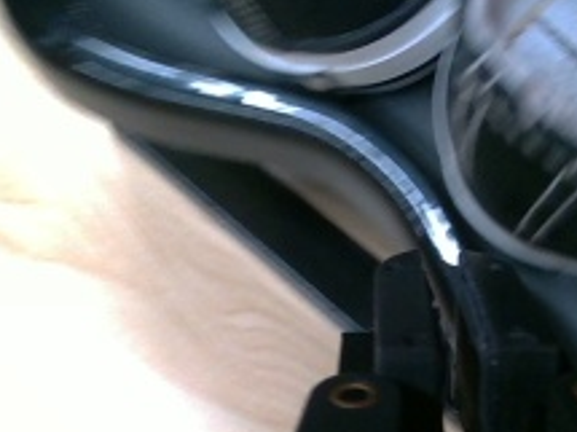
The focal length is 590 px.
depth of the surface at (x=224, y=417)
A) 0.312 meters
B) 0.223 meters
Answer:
B
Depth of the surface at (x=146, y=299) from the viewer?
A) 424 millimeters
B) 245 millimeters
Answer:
B
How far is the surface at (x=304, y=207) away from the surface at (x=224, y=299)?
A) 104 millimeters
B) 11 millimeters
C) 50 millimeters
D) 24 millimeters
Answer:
C
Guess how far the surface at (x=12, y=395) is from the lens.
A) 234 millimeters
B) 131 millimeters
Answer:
A
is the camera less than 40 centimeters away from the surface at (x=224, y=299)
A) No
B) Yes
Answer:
B
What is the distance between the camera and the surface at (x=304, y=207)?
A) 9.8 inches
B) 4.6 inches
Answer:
A
